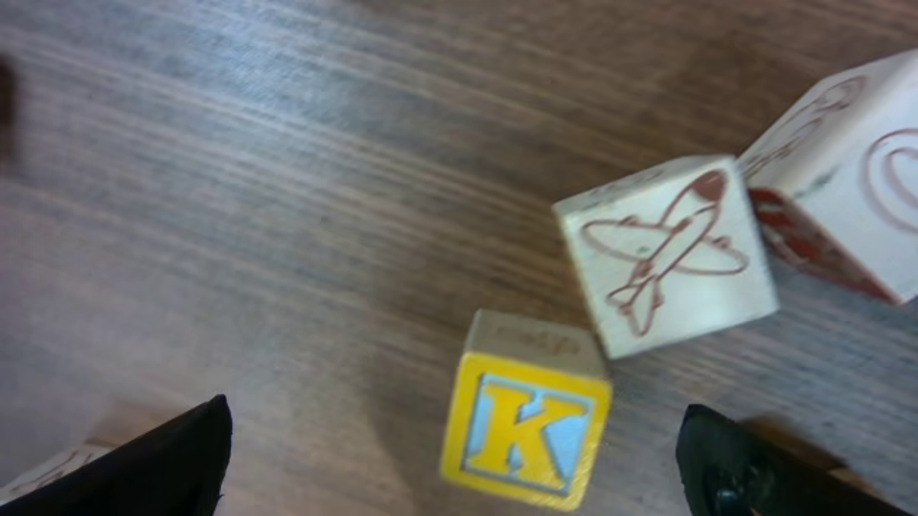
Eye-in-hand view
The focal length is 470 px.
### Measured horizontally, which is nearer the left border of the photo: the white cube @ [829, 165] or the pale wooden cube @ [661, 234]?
The pale wooden cube.

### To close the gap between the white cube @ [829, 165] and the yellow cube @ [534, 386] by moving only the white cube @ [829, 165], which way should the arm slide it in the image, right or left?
Left.

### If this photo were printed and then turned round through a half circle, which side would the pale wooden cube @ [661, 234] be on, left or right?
Left.

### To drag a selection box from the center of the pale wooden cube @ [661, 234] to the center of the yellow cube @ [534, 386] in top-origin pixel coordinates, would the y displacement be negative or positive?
Positive.

